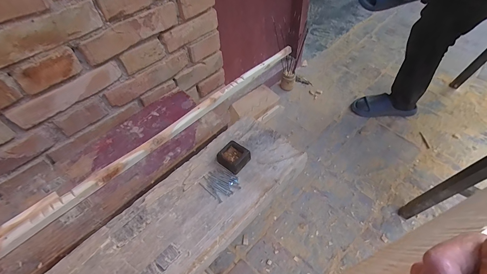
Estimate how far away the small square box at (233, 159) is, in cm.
48.5
